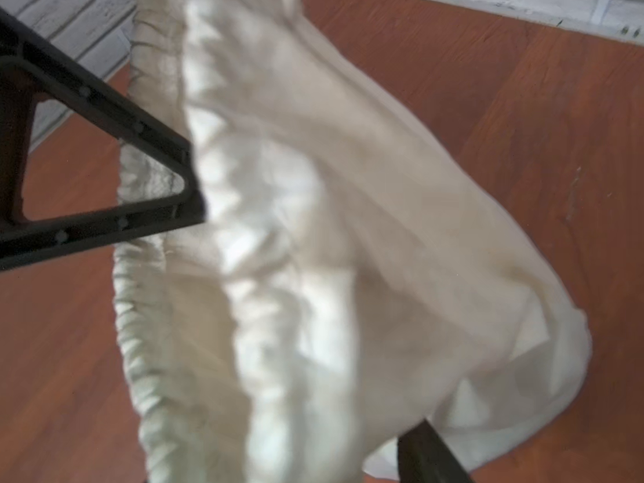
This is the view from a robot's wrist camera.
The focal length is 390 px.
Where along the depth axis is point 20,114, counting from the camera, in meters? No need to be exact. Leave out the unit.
0.10
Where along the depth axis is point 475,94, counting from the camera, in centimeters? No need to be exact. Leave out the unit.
40
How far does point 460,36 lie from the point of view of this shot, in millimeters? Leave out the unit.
442
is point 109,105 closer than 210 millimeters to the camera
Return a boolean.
true
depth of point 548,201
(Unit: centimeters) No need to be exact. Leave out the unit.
33
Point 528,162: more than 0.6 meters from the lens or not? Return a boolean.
false
